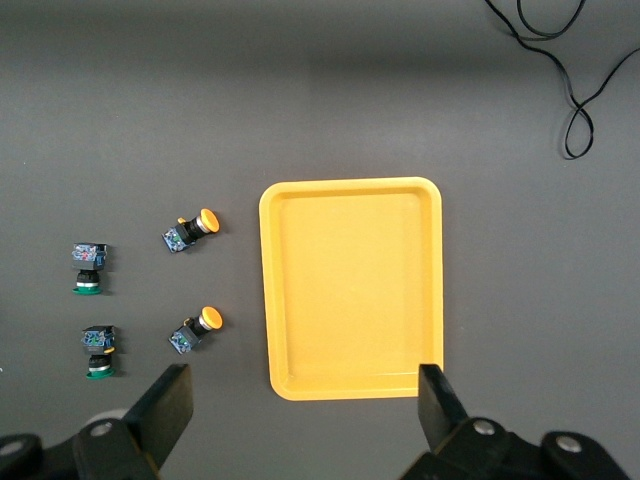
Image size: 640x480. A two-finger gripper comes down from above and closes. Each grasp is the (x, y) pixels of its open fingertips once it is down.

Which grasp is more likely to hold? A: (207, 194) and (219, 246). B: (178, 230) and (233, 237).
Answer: A

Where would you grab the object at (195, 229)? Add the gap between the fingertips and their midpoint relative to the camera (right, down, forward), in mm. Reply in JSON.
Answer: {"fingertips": [[184, 211], [201, 248]], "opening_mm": 62, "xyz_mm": [-199, -18, 593]}

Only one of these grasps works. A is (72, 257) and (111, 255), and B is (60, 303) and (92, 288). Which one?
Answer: A

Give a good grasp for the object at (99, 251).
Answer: [[70, 264], [111, 270]]

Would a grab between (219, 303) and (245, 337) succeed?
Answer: No

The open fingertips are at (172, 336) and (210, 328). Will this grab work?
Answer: No

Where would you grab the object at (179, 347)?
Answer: [[186, 312], [209, 341]]

